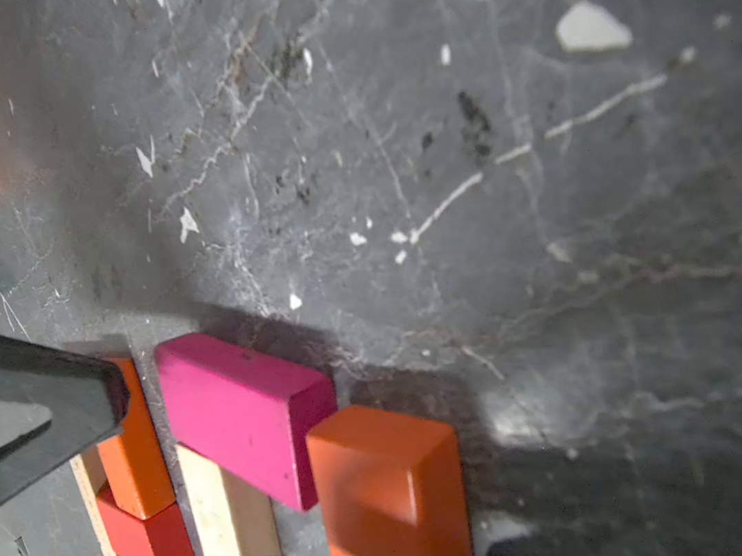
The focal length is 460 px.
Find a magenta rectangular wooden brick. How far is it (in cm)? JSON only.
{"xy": [245, 401], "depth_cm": 11.1}
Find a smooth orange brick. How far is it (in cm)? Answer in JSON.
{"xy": [388, 477], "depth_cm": 8.7}
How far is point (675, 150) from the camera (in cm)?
6.1
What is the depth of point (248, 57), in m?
0.103
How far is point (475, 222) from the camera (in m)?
0.080
